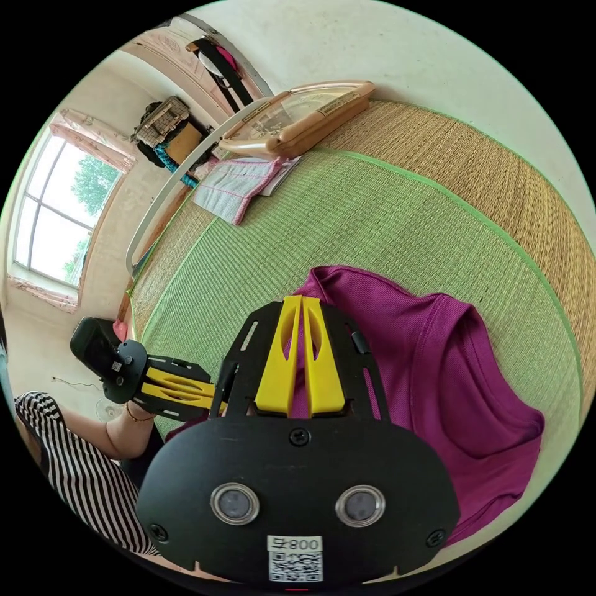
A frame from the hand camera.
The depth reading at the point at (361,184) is 7.1 in.
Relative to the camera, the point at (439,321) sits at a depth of 4.2 in.
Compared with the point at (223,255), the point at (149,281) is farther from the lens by 5.5 in.
